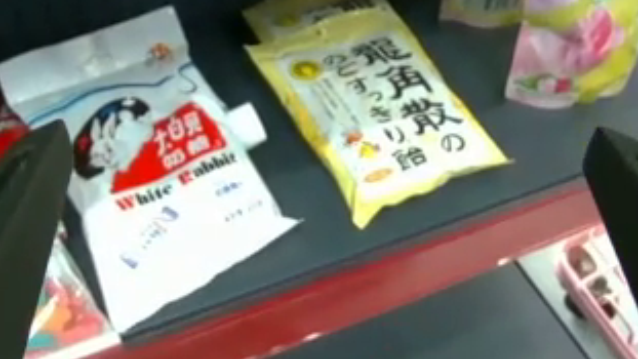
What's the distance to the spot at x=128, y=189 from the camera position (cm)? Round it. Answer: 44 cm
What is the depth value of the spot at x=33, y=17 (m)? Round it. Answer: 0.54 m
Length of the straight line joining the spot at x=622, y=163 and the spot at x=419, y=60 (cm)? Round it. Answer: 44 cm
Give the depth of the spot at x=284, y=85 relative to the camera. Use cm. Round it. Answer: 53 cm
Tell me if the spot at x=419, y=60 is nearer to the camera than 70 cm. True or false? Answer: True
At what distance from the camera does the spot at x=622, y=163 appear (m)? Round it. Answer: 0.12 m
